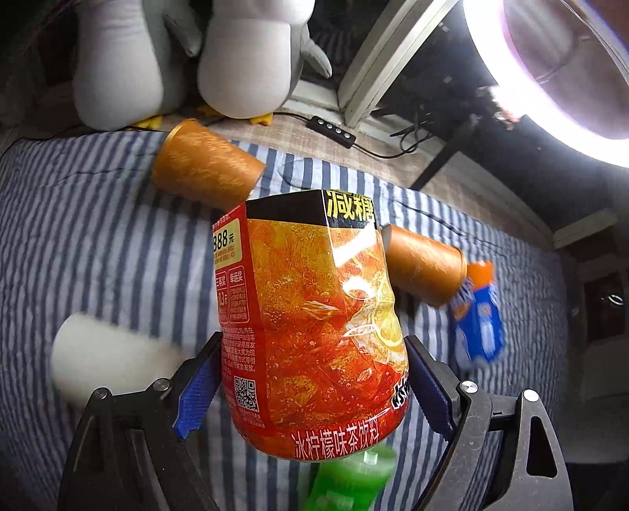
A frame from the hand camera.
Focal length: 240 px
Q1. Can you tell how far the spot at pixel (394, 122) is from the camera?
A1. 32.5 cm.

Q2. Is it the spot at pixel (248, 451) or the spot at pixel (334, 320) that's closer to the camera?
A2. The spot at pixel (334, 320).

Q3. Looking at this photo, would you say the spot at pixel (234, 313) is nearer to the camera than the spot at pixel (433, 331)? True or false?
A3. True.

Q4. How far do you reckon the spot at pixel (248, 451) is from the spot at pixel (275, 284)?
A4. 17.6 cm.

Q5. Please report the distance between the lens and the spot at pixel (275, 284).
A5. 7.9 cm.

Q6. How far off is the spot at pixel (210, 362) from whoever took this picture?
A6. 9.2 cm.

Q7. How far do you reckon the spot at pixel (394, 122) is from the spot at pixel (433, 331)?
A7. 31.7 cm.

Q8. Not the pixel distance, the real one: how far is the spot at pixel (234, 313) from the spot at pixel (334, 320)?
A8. 3.7 cm.

